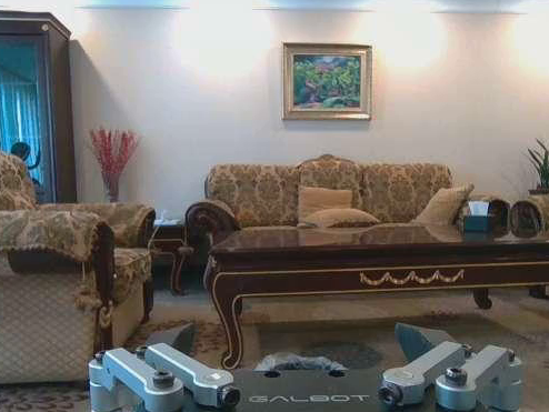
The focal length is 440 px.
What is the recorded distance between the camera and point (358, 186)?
369.0cm

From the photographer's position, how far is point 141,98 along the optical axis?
3797 mm

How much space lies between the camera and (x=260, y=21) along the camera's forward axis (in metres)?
3.873

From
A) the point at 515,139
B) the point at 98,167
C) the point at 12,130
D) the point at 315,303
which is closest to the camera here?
the point at 315,303

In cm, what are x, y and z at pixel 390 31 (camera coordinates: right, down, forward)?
(102.8, -154.3, 396.8)

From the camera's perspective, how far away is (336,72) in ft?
12.890

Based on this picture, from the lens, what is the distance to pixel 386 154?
399.1 centimetres

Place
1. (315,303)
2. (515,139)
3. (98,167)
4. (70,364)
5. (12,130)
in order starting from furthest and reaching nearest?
1. (515,139)
2. (98,167)
3. (12,130)
4. (315,303)
5. (70,364)

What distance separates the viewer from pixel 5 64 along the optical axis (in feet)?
10.943

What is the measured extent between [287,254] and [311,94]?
2.472m

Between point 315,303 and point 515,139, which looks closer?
point 315,303

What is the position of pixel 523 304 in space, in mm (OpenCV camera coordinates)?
(1560, 619, 2695)

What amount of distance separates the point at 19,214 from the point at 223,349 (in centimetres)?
105.4

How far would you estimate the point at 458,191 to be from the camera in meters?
3.273

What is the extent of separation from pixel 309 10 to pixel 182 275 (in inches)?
99.72

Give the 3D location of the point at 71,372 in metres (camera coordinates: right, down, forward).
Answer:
(-0.737, 0.605, 1.540)

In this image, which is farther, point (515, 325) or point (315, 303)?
point (315, 303)

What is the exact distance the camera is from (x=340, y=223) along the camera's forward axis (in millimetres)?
2994

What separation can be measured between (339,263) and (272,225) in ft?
5.798

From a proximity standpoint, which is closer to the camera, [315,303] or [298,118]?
[315,303]

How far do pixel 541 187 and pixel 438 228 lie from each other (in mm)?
2078

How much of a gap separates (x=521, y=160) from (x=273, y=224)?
2437mm

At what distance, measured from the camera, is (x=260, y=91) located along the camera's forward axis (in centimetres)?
388.5
